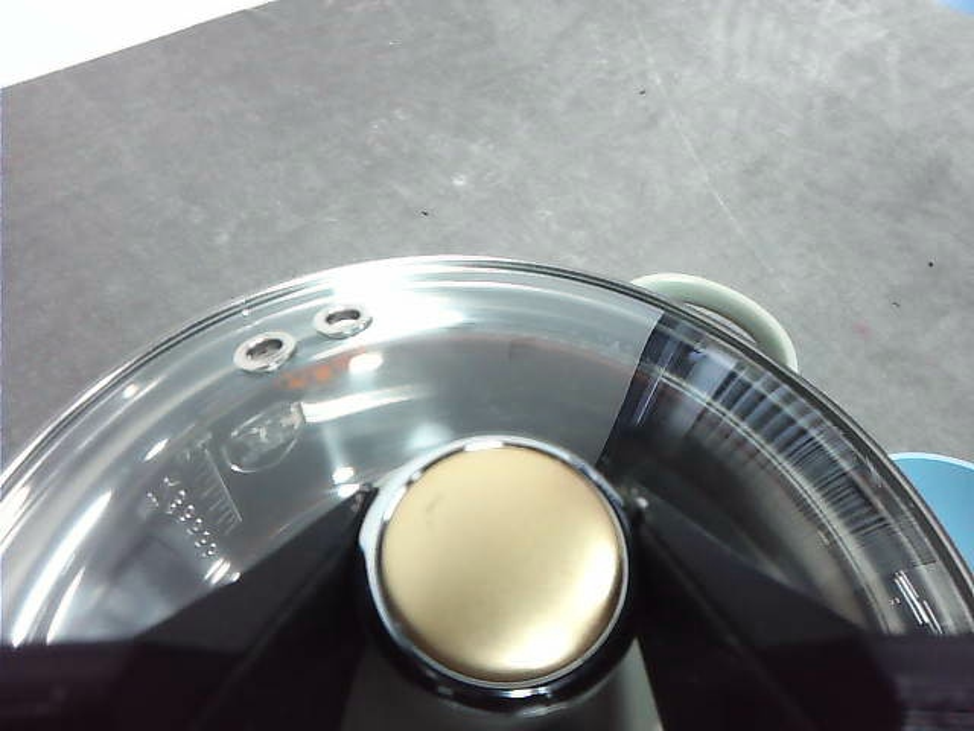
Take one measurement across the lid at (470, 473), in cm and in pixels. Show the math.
Real span ≈ 19.9 cm
Opposite edges: (45, 433), (930, 518)
Span in pixels = √((930 - 45)² + (518 - 433)²) = 889 px
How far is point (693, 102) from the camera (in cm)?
54.3
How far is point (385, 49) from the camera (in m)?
0.565
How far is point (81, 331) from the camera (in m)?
0.373
